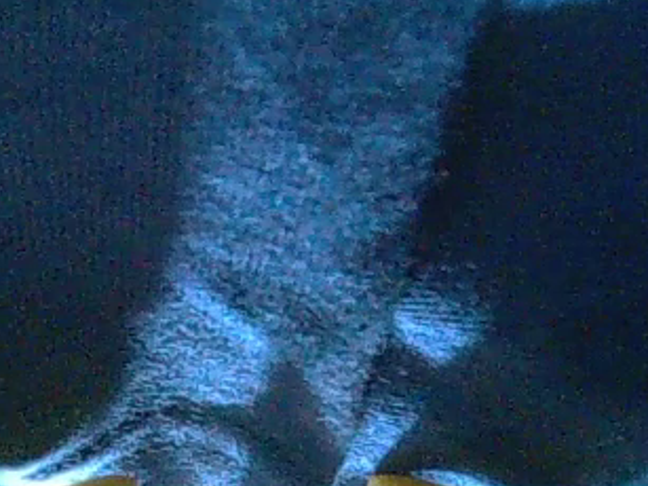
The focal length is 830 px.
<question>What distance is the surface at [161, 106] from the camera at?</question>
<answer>0.067 meters.</answer>
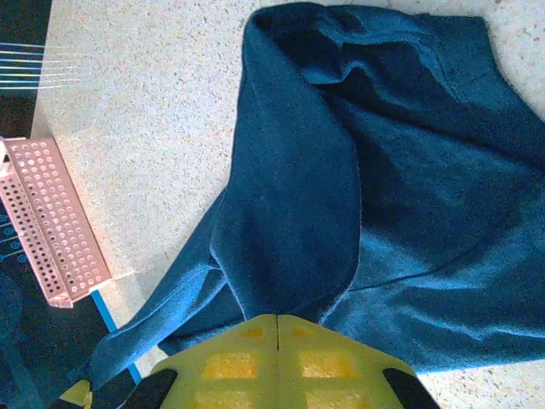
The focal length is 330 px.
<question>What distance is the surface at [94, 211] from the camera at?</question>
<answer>0.627 meters.</answer>
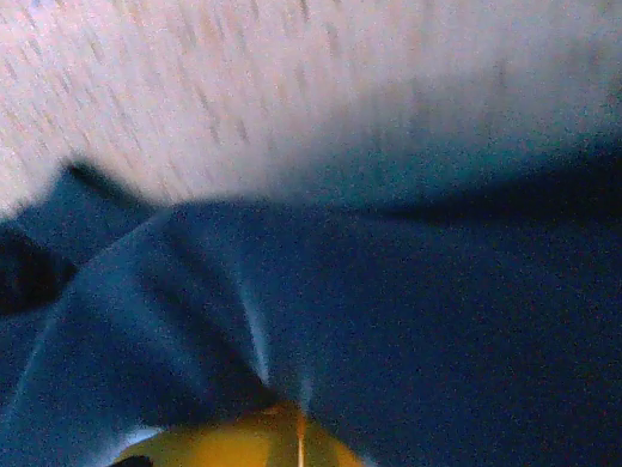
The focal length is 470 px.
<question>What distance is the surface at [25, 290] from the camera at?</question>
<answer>0.171 meters.</answer>
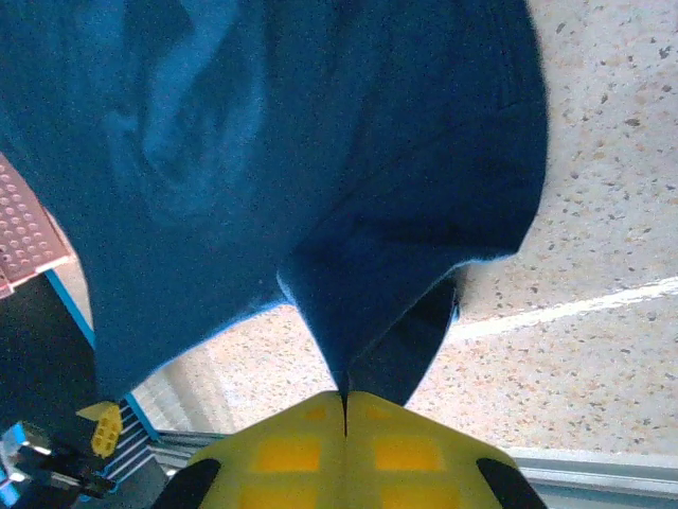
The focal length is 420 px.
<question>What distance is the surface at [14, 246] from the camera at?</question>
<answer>0.570 meters.</answer>
